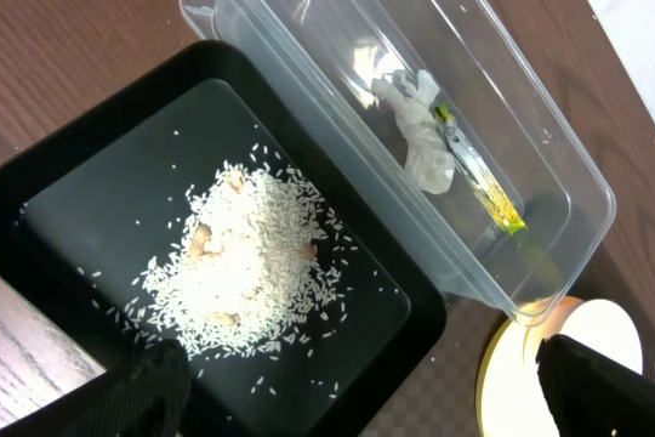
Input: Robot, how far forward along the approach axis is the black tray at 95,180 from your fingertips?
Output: 17.1 centimetres
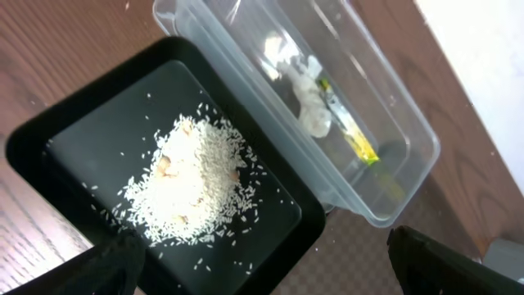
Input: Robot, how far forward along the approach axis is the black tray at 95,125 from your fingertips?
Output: 17.6 centimetres
